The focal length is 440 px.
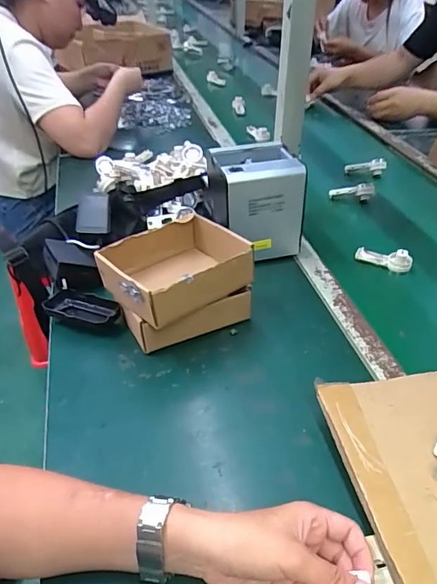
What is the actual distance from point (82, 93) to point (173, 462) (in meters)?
1.335

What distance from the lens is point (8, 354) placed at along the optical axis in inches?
64.39

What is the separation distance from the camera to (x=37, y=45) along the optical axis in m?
1.126

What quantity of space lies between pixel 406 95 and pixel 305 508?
4.912ft

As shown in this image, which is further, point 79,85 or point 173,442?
point 79,85

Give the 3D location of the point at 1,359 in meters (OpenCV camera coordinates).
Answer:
(-0.795, 0.263, 1.629)

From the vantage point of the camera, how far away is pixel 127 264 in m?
0.647

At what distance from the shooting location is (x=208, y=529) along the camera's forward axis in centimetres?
30.3

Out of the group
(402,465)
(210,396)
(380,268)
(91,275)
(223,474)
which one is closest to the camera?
(402,465)

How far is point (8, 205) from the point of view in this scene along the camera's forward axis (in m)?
1.306

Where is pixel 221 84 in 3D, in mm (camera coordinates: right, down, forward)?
(22, -767, 1911)

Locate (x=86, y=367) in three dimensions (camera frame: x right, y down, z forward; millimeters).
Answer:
(-172, 103, 575)

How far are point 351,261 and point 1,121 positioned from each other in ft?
3.138

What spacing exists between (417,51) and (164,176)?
1438mm

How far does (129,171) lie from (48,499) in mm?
717

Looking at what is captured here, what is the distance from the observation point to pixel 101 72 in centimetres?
143.4

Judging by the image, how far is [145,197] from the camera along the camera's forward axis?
2.763 ft

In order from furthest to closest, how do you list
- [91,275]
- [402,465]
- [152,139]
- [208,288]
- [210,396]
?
[152,139] > [91,275] > [208,288] > [210,396] > [402,465]

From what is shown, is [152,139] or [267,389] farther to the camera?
[152,139]

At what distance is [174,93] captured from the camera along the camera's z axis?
5.352 ft

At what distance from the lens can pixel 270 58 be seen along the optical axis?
2584 mm

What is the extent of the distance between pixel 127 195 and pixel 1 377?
1.049 meters

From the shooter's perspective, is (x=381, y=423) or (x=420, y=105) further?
(x=420, y=105)
